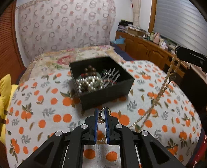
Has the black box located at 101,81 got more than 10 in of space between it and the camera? No.
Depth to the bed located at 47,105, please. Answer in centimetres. 17.0
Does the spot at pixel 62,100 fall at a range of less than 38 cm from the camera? Yes.
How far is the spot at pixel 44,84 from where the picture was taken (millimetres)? 224
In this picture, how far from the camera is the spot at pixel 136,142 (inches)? 2.4
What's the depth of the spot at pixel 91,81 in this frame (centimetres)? 20.5
